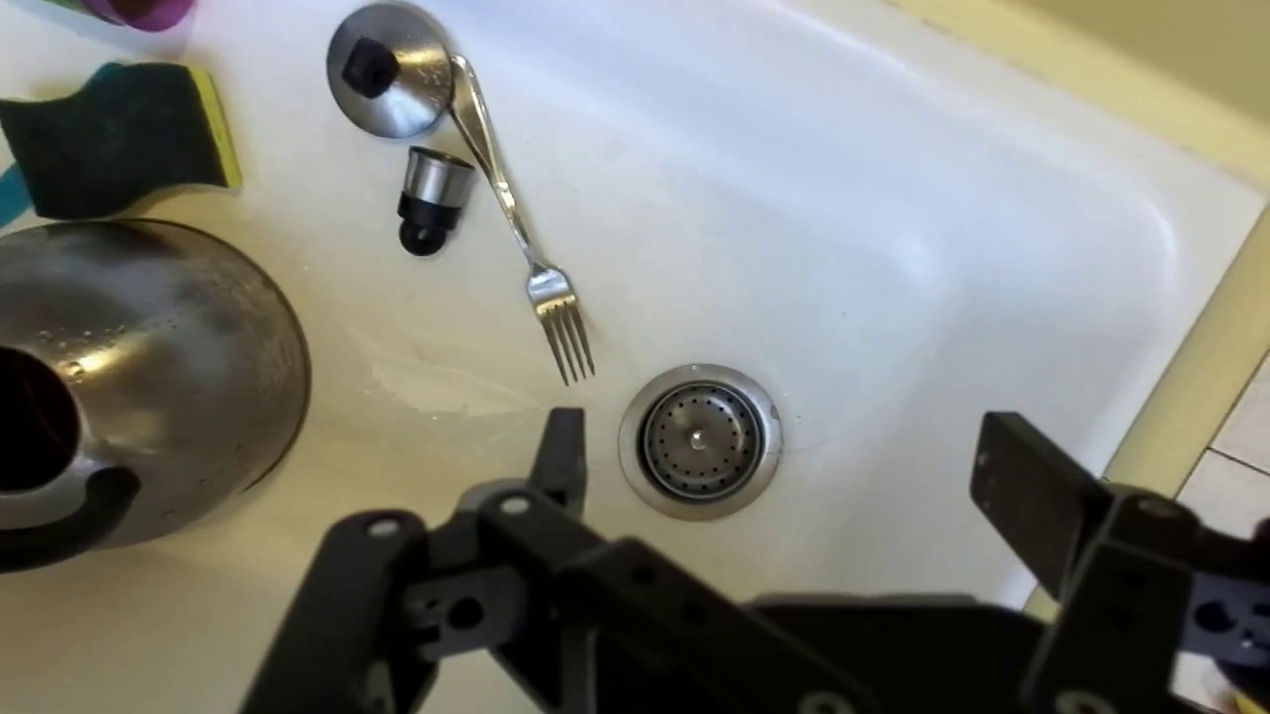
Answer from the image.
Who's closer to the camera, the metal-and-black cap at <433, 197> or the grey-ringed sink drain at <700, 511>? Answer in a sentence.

Weighing the metal-and-black cap at <433, 197> against the grey-ringed sink drain at <700, 511> for camera distance, the nearer is the metal-and-black cap.

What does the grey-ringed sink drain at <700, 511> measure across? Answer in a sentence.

The grey-ringed sink drain at <700, 511> has a width of 11.2 cm.

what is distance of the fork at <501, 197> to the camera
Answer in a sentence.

The fork at <501, 197> sits 45.2 cm from the camera.

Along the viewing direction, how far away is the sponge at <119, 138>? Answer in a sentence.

The camera is separated from the sponge at <119, 138> by 42.1 cm.

